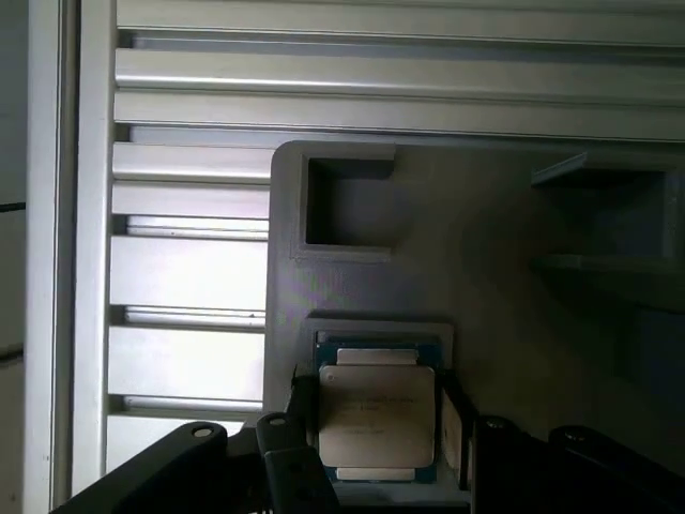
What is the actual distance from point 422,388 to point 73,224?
0.164 m

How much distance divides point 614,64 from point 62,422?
286 millimetres

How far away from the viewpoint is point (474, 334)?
17.5 cm

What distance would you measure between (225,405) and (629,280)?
180 mm

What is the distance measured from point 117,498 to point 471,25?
0.200m

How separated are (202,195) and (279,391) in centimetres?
9.0

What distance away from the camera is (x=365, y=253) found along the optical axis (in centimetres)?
13.6

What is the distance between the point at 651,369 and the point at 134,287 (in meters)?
0.207

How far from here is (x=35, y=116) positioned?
0.179 meters

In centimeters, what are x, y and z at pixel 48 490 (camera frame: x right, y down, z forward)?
(-13.1, 10.1, 18.5)

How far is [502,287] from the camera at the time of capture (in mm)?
174

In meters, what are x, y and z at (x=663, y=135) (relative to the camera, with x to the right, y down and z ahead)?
(0.136, -0.054, 0.178)

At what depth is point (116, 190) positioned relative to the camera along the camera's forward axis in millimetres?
182

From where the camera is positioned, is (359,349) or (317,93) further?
(317,93)

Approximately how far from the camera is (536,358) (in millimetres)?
175

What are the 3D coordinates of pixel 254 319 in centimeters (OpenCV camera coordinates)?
(-3.9, 2.5, 18.4)

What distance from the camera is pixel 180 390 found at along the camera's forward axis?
0.185m

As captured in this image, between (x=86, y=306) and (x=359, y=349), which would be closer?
(x=359, y=349)

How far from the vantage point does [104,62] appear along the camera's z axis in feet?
0.588

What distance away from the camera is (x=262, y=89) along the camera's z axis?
0.592 ft
